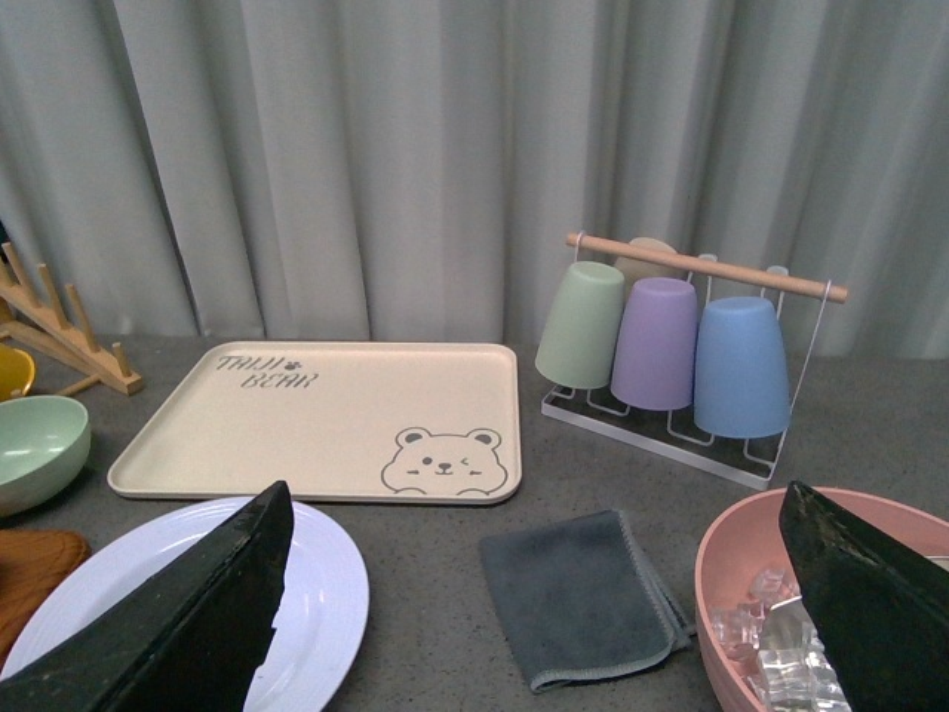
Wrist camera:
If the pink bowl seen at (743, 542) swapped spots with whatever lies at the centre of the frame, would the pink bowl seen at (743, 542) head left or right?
Left.

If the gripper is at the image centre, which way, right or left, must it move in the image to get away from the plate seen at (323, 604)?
Right.

